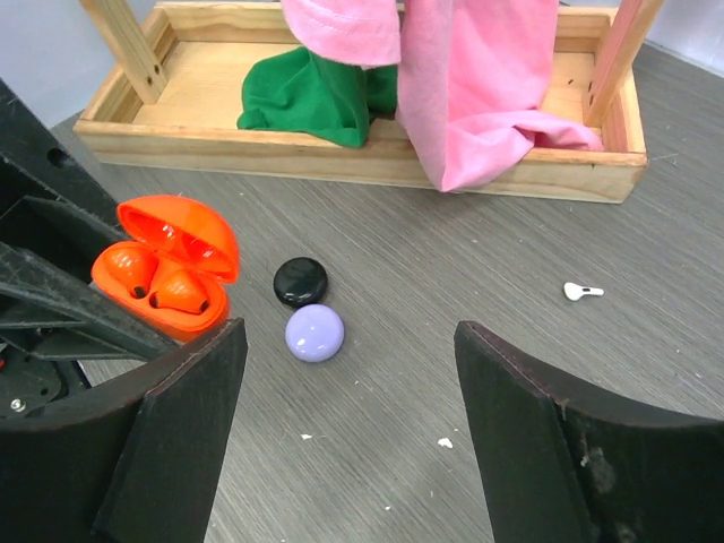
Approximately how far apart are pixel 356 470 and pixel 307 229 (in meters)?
0.226

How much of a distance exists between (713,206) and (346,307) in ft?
1.168

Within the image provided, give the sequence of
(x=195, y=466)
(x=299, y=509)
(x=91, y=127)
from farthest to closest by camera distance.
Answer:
(x=91, y=127) → (x=299, y=509) → (x=195, y=466)

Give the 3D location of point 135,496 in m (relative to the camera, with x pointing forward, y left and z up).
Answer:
(0.078, 0.039, -0.039)

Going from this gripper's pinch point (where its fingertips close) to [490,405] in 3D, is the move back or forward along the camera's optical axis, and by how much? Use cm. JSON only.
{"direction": "back", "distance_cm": 3.8}

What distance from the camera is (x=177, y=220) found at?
0.142 metres

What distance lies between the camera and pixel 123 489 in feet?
0.243

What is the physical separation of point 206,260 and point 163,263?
0.015 m

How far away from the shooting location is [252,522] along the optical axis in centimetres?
32.0

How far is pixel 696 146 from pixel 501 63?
0.721ft

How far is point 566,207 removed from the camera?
0.427m

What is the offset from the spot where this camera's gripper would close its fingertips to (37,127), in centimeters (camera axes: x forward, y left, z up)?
(1.0, 11.3, 7.2)

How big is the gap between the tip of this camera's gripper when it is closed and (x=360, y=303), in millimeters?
247

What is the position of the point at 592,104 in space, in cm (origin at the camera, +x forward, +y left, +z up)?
(44.7, -24.0, 17.5)

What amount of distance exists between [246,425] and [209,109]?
0.378 m

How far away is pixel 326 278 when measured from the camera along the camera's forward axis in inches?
15.55

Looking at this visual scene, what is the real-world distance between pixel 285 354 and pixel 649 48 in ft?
1.814

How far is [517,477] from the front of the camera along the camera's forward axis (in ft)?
0.306

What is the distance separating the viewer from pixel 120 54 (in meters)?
0.493

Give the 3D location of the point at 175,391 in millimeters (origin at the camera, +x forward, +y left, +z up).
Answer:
(95, 38, -25)

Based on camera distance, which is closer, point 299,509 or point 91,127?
point 299,509

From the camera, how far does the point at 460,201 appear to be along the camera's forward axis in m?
0.441

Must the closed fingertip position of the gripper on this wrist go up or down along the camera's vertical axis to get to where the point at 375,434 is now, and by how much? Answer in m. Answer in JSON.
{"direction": "down", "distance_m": 0.104}

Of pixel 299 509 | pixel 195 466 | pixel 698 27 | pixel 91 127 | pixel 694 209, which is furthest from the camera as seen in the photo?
pixel 698 27

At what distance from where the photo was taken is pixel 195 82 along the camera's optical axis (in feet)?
1.839

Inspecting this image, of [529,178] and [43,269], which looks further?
[529,178]

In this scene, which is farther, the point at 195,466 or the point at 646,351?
the point at 646,351
